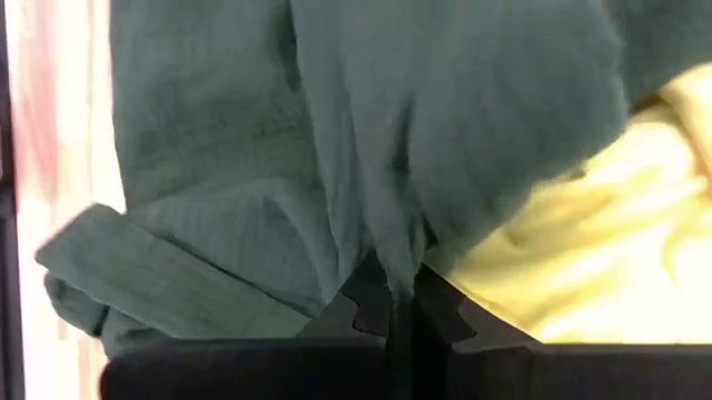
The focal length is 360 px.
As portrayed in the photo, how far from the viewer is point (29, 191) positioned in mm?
232

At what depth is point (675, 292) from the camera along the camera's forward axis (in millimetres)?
115

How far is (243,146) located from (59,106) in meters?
0.162

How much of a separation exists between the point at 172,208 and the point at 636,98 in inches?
7.58

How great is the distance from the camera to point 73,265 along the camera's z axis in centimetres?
15.9

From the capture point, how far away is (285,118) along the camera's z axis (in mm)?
170

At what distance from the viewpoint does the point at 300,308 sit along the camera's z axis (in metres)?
0.147

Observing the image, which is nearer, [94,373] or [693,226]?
[693,226]

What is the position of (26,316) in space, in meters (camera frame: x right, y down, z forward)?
(-0.208, 0.072, 0.223)

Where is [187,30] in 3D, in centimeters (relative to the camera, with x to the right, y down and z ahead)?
(-8.7, -8.8, 18.2)

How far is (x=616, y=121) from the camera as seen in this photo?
11.9cm

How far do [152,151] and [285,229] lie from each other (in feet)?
0.279

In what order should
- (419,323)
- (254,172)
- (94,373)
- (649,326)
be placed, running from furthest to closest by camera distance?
(94,373) > (254,172) > (649,326) > (419,323)

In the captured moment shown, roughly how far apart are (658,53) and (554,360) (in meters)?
0.146

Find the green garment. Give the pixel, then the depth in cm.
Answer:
[389, 250], 10.1 cm

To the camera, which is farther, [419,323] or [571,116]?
[571,116]

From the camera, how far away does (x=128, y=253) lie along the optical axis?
0.524ft

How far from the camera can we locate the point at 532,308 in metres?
0.115
